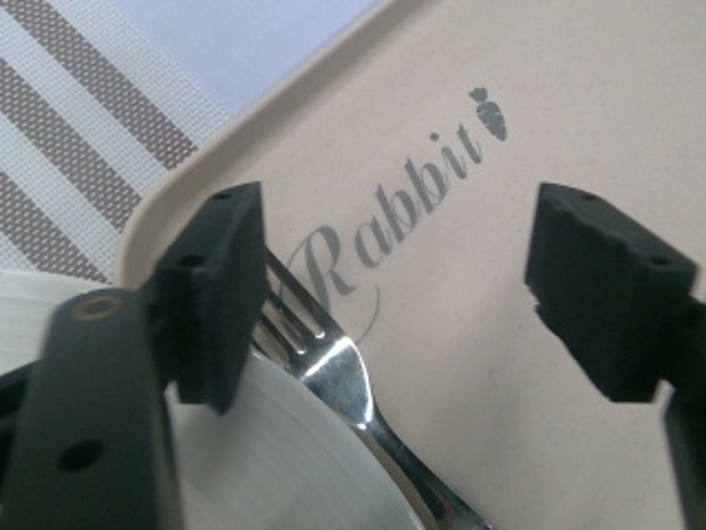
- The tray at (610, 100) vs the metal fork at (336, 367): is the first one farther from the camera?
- Yep.
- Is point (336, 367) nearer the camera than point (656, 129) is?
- Yep.
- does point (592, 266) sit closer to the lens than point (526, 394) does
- Yep.
